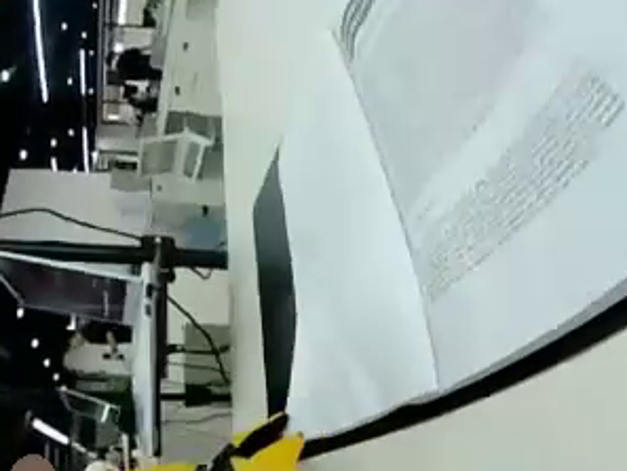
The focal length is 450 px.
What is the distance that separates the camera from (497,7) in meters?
0.174

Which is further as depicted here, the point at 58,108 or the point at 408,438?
the point at 58,108

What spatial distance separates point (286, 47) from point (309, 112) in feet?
0.466

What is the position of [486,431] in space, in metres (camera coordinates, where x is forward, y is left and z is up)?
(0.179, -0.084, -0.085)

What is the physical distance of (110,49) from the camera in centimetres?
500.9

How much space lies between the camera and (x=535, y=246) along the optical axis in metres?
0.158

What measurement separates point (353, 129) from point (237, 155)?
0.427 m

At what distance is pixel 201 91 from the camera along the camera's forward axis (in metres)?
2.721

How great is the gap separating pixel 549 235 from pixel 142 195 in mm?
4412

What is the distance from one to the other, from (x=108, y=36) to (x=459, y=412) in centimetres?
607.0

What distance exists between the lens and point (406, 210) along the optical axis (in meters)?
0.248

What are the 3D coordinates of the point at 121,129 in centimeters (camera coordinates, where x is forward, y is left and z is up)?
(512.4, 235.0, 137.6)

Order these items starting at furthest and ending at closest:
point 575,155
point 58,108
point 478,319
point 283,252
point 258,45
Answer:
point 58,108 → point 258,45 → point 283,252 → point 478,319 → point 575,155

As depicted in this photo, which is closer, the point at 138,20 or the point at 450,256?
the point at 450,256

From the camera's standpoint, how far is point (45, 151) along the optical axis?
15.698 ft

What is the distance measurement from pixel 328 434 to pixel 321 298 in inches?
4.18

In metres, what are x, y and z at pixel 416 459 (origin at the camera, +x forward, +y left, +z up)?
(0.220, -0.063, -0.119)

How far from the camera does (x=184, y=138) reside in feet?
10.261

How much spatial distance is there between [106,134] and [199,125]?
2.615m

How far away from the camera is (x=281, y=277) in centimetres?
46.2

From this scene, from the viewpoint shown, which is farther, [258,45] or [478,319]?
[258,45]

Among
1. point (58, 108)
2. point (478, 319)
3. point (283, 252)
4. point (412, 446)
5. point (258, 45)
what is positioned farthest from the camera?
point (58, 108)

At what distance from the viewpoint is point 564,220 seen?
144mm
